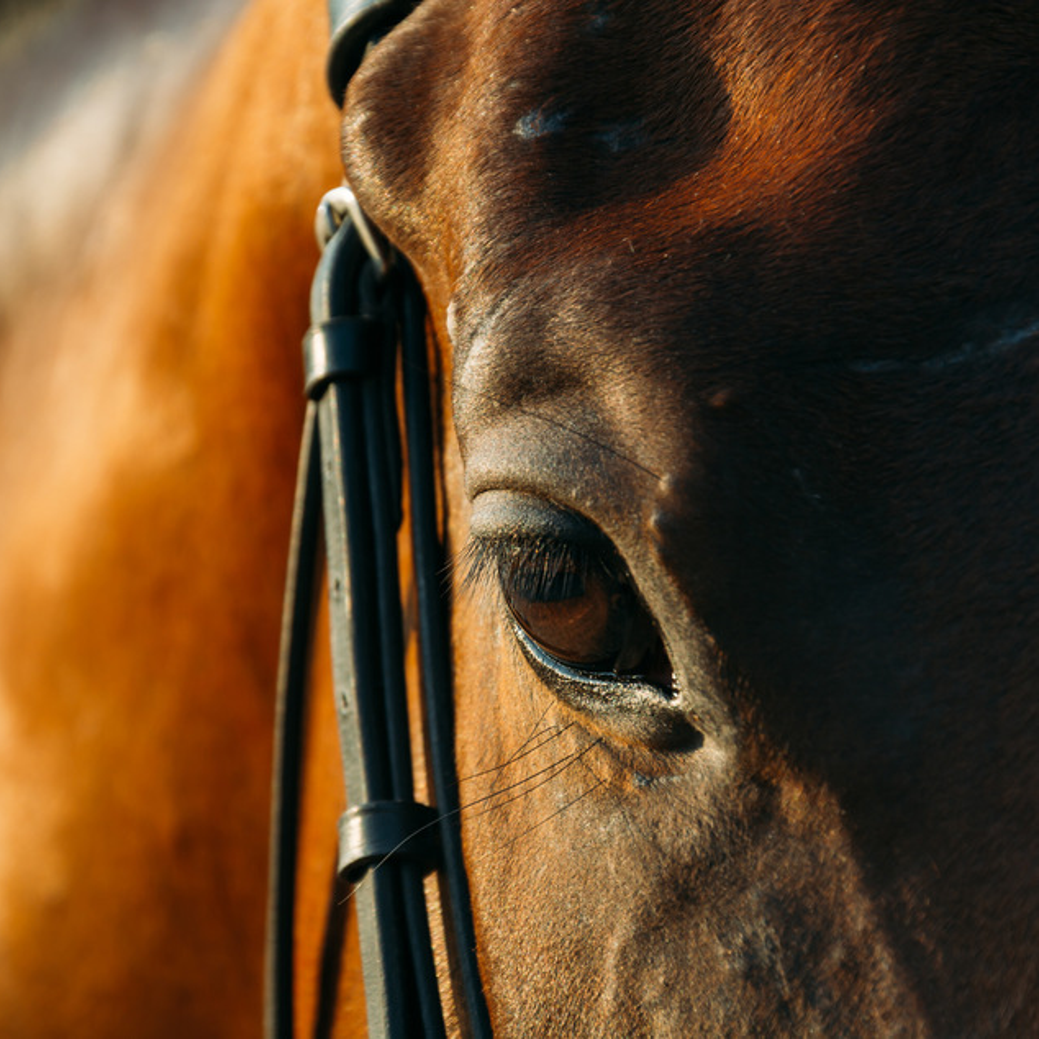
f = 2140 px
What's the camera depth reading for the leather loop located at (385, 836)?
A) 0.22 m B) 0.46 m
B) 0.46 m
